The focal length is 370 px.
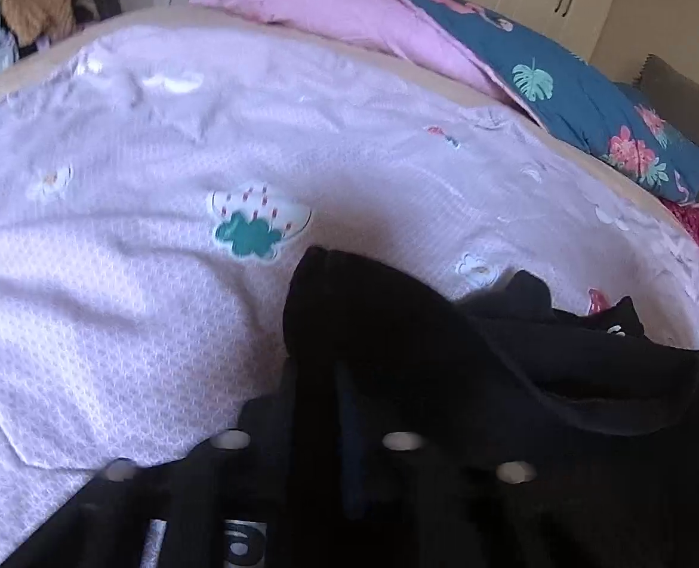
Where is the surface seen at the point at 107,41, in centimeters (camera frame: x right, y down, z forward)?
(-31.0, -32.4, 32.6)

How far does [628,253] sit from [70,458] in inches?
22.49

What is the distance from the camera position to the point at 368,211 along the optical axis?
0.251 m

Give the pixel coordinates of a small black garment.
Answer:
[524, 380]

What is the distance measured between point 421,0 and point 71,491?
114.7cm

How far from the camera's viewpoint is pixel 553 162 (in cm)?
48.0

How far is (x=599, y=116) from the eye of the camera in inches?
29.01

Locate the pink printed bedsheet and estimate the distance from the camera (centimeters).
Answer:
[106,290], 13.8 centimeters

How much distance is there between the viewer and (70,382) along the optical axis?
0.371ft

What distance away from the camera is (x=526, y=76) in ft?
2.447

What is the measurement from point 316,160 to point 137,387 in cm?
21.1

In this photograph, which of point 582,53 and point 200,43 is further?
point 582,53

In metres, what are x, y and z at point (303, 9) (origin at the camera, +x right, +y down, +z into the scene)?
(-0.100, -0.710, 0.751)

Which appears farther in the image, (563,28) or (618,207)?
(563,28)

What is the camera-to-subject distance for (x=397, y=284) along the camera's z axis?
161mm

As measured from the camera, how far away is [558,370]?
0.191 meters

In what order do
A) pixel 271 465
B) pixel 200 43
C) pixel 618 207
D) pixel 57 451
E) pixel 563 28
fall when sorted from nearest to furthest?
1. pixel 271 465
2. pixel 57 451
3. pixel 200 43
4. pixel 618 207
5. pixel 563 28

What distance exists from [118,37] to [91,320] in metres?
0.443

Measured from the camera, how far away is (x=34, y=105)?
22.7 centimetres
